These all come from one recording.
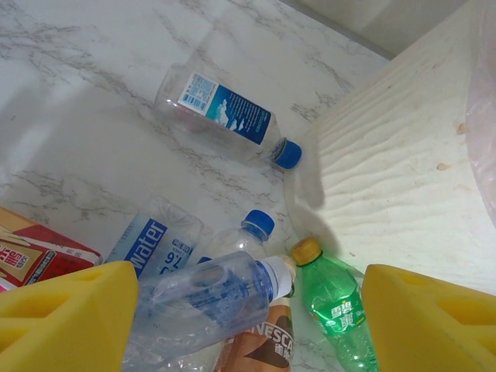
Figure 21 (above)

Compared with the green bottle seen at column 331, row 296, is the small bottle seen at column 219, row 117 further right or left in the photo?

Left

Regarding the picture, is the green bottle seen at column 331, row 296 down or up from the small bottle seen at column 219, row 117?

Down

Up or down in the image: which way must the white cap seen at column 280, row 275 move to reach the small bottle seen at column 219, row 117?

Up

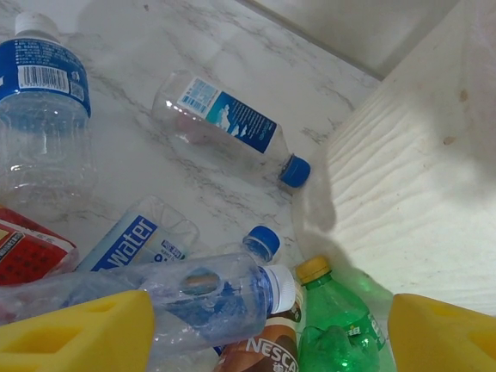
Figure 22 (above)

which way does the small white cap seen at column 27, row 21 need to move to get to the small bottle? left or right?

Right

